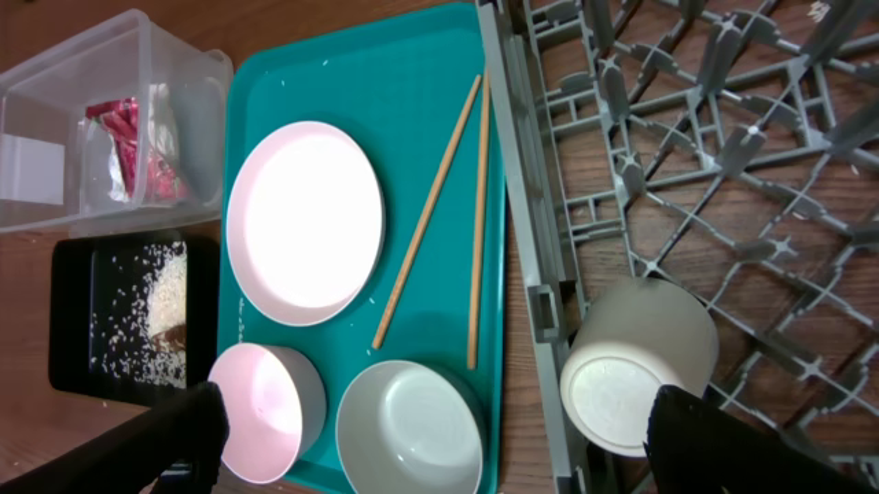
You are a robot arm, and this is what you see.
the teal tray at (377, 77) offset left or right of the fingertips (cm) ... left: 5.5
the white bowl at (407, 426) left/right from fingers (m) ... left: 0.024
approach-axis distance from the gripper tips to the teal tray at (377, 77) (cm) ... 35.1
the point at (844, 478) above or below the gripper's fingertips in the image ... below
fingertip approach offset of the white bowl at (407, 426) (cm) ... 19.7
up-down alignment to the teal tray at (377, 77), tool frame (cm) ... up: 4.3
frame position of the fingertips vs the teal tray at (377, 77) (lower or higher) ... lower
